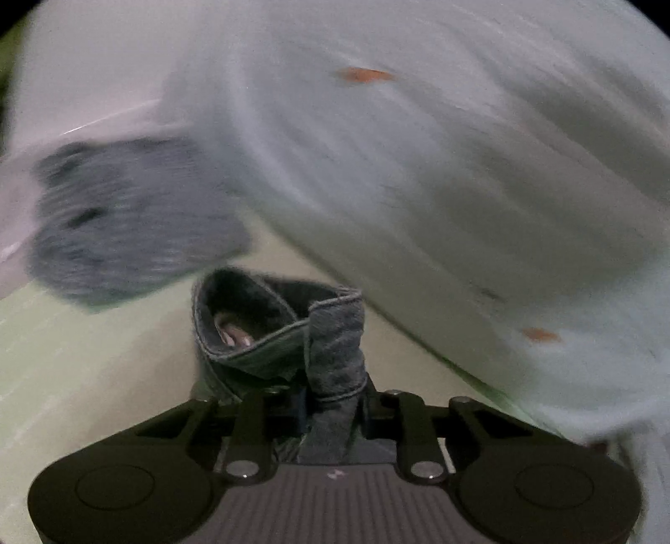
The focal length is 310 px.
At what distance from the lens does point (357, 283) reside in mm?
516

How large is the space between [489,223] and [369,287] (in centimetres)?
21.9

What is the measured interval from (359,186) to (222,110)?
11.96 inches

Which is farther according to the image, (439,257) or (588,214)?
(439,257)

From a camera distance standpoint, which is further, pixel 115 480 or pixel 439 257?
pixel 439 257

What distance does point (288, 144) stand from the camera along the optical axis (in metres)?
0.44

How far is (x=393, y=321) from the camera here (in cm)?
53.2

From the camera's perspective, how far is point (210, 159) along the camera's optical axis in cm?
52.5

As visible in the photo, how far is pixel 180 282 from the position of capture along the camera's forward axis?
1.167ft

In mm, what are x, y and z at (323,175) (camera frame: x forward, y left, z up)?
(439, 26, 182)

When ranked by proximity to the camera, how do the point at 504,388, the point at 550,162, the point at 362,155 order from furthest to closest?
the point at 504,388, the point at 362,155, the point at 550,162

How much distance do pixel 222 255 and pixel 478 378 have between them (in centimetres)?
46.9

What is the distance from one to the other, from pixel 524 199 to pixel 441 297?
0.19 m

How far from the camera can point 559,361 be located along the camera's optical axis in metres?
0.42

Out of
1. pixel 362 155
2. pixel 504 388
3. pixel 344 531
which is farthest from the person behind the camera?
pixel 504 388

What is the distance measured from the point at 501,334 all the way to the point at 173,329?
1.479 ft

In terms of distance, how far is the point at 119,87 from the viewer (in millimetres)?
427

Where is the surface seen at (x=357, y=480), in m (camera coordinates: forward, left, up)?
(0.057, -0.003, -0.037)

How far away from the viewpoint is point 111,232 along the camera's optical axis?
286 millimetres

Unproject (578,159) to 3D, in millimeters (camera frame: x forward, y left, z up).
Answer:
(270, -281, 167)

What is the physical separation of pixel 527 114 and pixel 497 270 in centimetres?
21.4

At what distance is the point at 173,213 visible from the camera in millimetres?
351

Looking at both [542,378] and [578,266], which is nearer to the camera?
[578,266]
